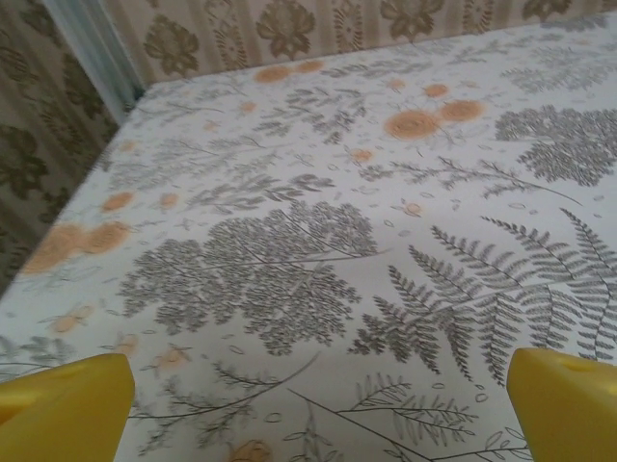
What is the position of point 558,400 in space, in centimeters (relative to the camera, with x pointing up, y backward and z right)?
(-3.6, -7.8, 5.2)

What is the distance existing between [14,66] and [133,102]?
0.14 m

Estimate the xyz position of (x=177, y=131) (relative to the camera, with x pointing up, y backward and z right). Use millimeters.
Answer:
(94, -351, -126)

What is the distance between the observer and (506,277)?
0.617 feet

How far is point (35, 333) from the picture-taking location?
216 mm

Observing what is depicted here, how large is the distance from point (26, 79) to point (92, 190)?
15.2 centimetres

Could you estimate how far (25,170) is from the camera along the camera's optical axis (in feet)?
1.14

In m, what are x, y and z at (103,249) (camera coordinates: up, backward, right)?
(-0.012, -0.255, -0.142)

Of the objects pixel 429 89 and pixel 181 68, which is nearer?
pixel 429 89

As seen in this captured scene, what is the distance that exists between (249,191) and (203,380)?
137 millimetres

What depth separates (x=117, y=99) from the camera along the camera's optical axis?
0.47 metres

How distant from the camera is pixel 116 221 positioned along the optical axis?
27.4cm

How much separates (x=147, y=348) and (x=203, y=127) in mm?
219

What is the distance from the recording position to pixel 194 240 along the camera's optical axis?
246mm

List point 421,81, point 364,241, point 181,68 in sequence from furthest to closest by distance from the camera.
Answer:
point 181,68, point 421,81, point 364,241

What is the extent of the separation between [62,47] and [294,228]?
0.37 meters

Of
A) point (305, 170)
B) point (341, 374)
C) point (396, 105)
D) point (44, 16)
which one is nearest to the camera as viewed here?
point (341, 374)

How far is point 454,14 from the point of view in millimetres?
413

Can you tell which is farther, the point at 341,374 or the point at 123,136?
the point at 123,136

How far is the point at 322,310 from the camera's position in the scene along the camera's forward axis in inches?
7.62

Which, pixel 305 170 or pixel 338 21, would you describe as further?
pixel 338 21

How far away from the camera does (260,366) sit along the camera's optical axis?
179mm

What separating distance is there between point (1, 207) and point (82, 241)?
12.2 centimetres
